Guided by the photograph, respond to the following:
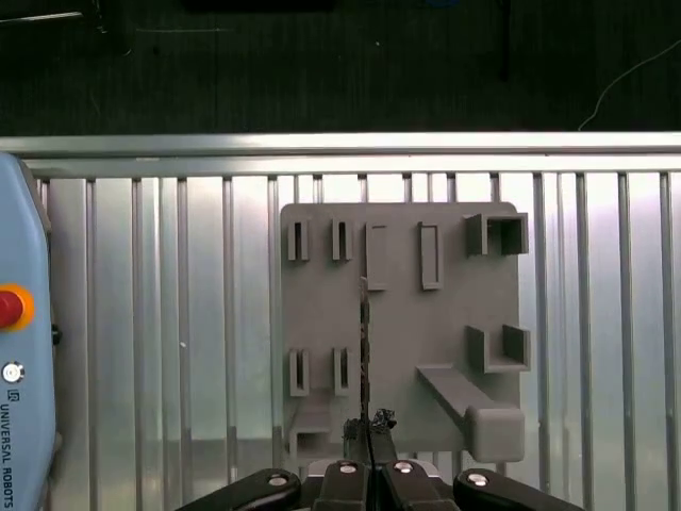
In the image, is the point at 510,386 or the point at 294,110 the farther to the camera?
the point at 294,110

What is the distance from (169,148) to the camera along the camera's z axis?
1.200ft

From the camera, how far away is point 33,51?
115.1 centimetres

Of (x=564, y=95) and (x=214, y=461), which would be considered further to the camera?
(x=564, y=95)

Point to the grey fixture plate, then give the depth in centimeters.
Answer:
(447, 352), 36.7 centimeters

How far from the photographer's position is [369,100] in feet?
3.887

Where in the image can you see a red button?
(9, 309)

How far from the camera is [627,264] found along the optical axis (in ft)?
1.245

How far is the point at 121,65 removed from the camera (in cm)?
115.8

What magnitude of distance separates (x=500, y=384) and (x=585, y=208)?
17.7cm

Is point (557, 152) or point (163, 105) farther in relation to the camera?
point (163, 105)

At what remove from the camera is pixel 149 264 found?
1.198 ft

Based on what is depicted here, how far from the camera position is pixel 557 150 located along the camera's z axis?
38.3 cm

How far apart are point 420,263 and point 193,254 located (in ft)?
0.649

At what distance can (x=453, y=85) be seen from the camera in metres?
1.198

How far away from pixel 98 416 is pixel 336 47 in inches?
44.24

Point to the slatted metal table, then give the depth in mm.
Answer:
[193, 320], 366 mm

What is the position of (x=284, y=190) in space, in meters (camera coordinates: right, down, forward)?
(-0.048, -0.062, 0.370)

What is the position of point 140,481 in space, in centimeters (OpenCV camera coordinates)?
(-17.2, 19.1, 36.2)

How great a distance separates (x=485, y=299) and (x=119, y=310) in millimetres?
319
